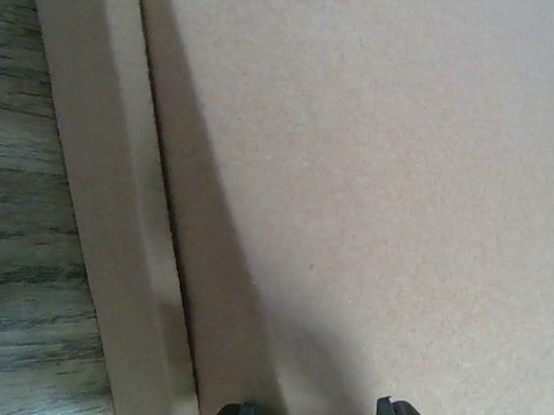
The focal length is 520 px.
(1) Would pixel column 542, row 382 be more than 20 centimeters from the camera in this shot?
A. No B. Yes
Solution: A
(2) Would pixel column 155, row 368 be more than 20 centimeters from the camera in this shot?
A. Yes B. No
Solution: B
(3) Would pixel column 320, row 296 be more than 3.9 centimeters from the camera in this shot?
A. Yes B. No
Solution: A
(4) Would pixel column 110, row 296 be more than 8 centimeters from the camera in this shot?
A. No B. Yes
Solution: B
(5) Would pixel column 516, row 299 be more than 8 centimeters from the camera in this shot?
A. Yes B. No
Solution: A
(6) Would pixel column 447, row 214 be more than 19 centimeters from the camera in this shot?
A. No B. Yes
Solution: A
